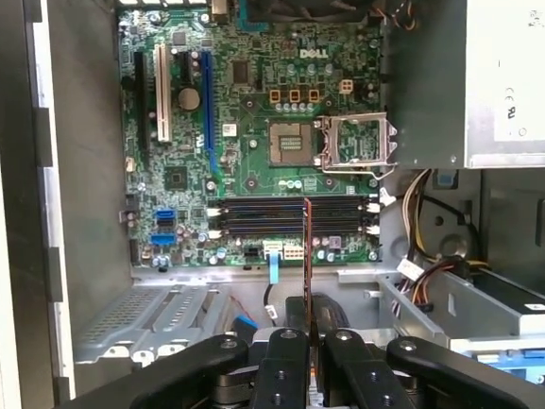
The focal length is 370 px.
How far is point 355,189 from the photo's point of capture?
0.363 meters

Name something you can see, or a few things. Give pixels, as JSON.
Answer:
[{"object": "ram", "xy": [306, 249]}]

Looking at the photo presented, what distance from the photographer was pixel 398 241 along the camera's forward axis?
0.378 m

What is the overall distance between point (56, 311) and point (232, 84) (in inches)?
9.40

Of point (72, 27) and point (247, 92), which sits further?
point (247, 92)

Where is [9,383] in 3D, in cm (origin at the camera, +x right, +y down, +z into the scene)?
(-27.4, 18.7, 39.1)

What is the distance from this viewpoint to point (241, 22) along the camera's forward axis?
344 mm

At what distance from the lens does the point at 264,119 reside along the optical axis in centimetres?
35.6

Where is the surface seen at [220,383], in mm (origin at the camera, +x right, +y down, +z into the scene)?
(-14, 50, 104)

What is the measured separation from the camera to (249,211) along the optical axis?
35.8 centimetres

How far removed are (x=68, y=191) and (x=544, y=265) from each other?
0.352 metres

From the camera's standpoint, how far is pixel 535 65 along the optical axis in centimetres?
21.4

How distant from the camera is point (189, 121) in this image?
0.355 m

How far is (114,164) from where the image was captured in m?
0.340

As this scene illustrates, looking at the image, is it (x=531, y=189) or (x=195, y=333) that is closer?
(x=195, y=333)

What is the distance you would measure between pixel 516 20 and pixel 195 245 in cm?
30.4

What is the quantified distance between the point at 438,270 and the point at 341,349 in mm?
263
